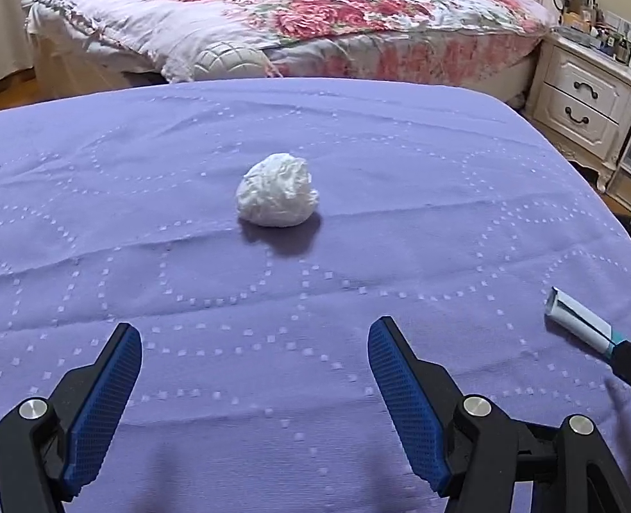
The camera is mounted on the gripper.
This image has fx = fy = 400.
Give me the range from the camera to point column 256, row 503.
4.7 inches.
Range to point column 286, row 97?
13.1 inches.
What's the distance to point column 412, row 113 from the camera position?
13.2 inches.
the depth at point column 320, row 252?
8.2 inches.
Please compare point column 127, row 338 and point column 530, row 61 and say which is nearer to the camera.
Point column 127, row 338.
